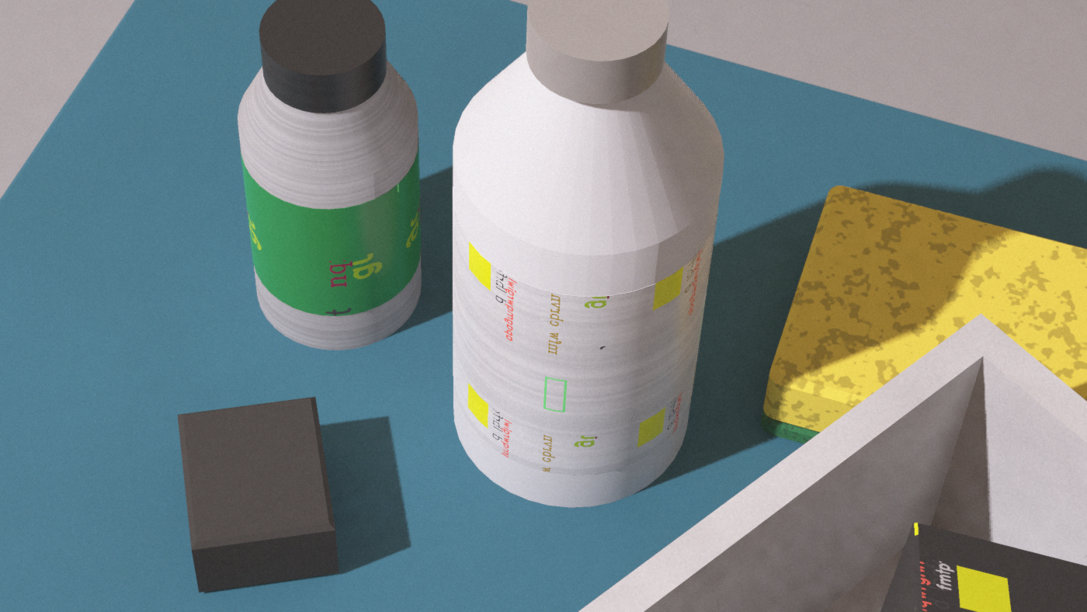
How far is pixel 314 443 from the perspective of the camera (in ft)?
1.83

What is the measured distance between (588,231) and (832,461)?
0.07 metres

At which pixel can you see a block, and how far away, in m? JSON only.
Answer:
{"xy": [257, 494], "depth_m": 0.547}

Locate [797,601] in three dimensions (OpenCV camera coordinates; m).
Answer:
(0.060, 0.070, 0.536)

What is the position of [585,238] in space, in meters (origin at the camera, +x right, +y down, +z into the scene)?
(0.009, -0.015, 0.492)

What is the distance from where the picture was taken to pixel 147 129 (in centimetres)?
64.8

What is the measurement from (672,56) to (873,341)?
13.4 centimetres

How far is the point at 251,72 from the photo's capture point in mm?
663

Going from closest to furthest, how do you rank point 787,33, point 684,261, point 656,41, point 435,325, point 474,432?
1. point 656,41
2. point 684,261
3. point 474,432
4. point 435,325
5. point 787,33

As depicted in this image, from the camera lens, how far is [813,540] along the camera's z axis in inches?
20.28

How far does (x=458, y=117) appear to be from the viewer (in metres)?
0.65

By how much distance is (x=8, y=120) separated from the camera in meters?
1.85

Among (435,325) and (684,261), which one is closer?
(684,261)

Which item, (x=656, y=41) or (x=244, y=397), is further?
(x=244, y=397)

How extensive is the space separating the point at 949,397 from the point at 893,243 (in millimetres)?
90

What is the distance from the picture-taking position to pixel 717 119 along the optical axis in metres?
0.66

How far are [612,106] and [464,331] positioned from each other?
0.09 metres

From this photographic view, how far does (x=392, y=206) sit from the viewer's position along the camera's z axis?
0.57 meters
